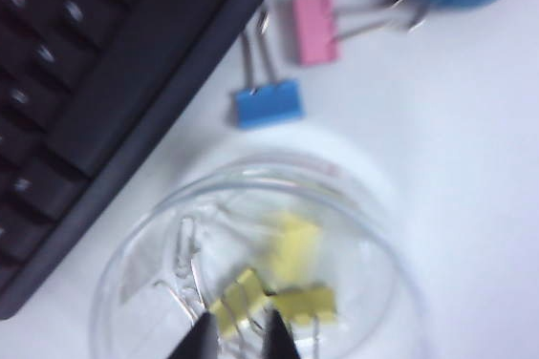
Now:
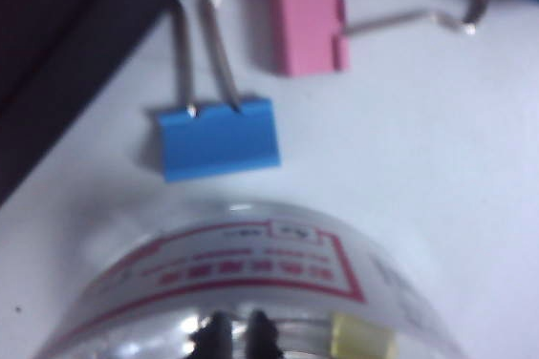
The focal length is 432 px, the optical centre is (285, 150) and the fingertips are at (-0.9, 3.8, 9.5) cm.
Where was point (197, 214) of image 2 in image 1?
[257, 147]
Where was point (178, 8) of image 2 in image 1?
[245, 35]
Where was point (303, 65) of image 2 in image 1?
[311, 58]
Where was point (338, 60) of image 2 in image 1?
[332, 54]
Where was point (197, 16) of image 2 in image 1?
[255, 39]
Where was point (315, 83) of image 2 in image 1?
[321, 70]
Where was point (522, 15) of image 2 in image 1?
[446, 18]
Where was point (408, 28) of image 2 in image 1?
[375, 31]
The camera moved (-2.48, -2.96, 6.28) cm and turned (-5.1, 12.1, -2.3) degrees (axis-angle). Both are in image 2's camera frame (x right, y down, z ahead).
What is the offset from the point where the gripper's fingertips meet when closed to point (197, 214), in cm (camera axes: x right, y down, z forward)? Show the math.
Same point in image 1: (257, 147)
Lens distortion: small
With the camera's turn undone = (257, 147) rotated by (5.1, -12.1, 2.3) degrees = (163, 104)
Parallax in y = 104 - 214 = -110 px
Pixels from centre = 104 - 150 = -46 px
Depth = (focal length × move down - pixels from centre × move ahead) / parallax = (432 × (-2.96) - (-46) × 6.28) / (-110) = (-1278.72 - (-288.88)) / (-110) = -989.84 / (-110) = 9.0 cm
Right of the camera = (x - centre x) × depth / focal length = (197 - 285) × 9.0 / 432 = -1.8 cm
Down from the camera = (y - centre y) × depth / focal length = (214 - 150) × 9.0 / 432 = 1.3 cm
Offset = (right, down, depth) - fingertips = (-1.8, 1.3, 9.0) - (-0.9, 3.8, 9.5) = (-0.9, -2.5, -0.5) cm
Between the fingers? no
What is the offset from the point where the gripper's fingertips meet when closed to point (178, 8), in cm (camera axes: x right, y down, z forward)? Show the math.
Same point in image 1: (245, 35)
Lens distortion: small
With the camera's turn undone = (245, 35) rotated by (5.1, -12.1, 2.3) degrees = (153, -17)
Parallax in x = 153 - 178 = -25 px
Pixels from centre = 153 - 285 = -132 px
Depth = (focal length × move right - pixels from centre × move ahead) / parallax = (432 × (-2.48) - (-132) × 6.28) / (-25) = (-1071.36 - (-828.96)) / (-25) = -242.4 / (-25) = 9.7 cm
Right of the camera = (x - centre x) × depth / focal length = (178 - 285) × 9.7 / 432 = -2.4 cm
Down from the camera = (y - centre y) × depth / focal length = (8 - 150) × 9.7 / 432 = -3.2 cm
Offset = (right, down, depth) - fingertips = (-2.4, -3.2, 9.7) - (-0.9, 3.8, 9.5) = (-1.5, -7.0, 0.2) cm
Between the fingers? no
